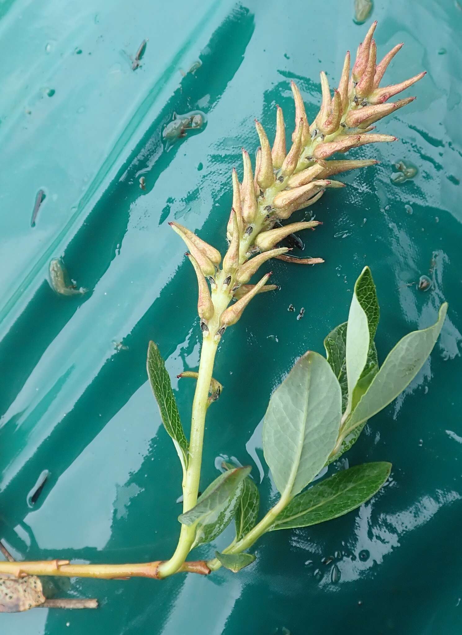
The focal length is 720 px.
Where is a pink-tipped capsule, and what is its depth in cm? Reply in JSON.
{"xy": [203, 293], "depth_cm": 8.6}
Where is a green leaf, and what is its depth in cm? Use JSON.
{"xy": [301, 424], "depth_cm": 8.0}
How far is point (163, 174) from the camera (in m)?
0.108
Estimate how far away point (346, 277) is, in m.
0.104
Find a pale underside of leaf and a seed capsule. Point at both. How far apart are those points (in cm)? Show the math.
Pale underside of leaf: pixel (361, 335), depth ≈ 7.9 cm
Seed capsule: pixel (248, 191), depth ≈ 8.8 cm
Gap in the image plane ≈ 2.1 cm
Depth gap = 8.8 - 7.9 = 0.9 cm
Total distance = sqrt(gap in the image plane^2 + depth gap^2) = sqrt(2.1^2 + 0.9^2) = 2.3 cm
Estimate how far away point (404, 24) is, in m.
0.105
